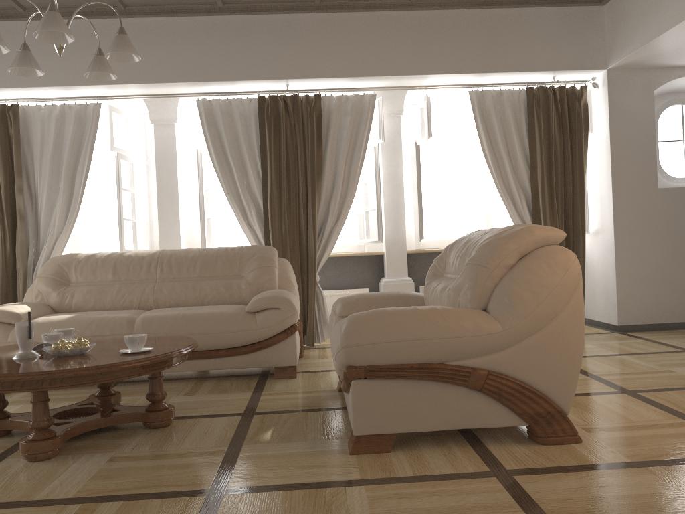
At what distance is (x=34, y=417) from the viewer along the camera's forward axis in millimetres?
2481

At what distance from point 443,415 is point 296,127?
341 cm

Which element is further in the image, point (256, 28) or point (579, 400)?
point (256, 28)

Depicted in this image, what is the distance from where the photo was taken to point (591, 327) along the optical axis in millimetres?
5558

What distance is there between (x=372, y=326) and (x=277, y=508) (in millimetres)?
779

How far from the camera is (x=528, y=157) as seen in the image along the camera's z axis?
532cm

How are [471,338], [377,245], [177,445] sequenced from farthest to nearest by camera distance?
[377,245] > [177,445] > [471,338]

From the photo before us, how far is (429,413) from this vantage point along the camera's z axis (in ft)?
7.73

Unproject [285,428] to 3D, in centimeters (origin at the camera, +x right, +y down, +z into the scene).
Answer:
(-26, 80, 276)

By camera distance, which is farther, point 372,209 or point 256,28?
point 372,209

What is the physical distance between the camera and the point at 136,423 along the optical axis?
297cm

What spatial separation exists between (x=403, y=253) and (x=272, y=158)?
1525 mm

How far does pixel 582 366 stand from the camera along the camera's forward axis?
3.84 metres

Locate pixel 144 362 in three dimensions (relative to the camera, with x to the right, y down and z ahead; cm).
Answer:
(-85, 45, 254)

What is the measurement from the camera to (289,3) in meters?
4.92

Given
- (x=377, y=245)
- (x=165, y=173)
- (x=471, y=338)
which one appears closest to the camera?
(x=471, y=338)

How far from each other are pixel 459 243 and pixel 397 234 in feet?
8.22

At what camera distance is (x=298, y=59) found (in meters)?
5.05

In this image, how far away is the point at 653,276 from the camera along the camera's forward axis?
521 centimetres

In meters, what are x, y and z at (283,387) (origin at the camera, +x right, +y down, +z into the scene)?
(-0.36, 0.80, 3.64)

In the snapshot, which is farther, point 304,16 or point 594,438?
point 304,16

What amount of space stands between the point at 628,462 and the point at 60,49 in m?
3.06

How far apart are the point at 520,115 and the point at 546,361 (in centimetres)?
348
